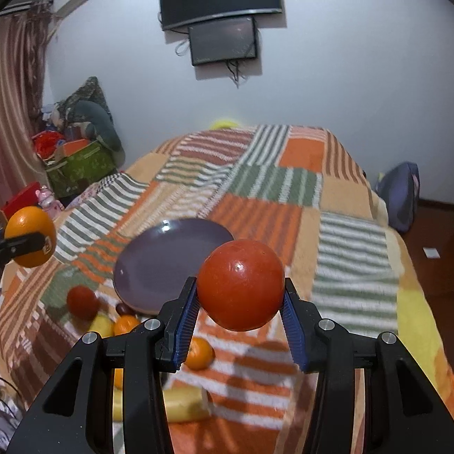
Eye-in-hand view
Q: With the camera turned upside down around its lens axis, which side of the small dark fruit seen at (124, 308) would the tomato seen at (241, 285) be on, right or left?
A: Left.
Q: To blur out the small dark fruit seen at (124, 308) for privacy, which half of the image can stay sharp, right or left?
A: Right.
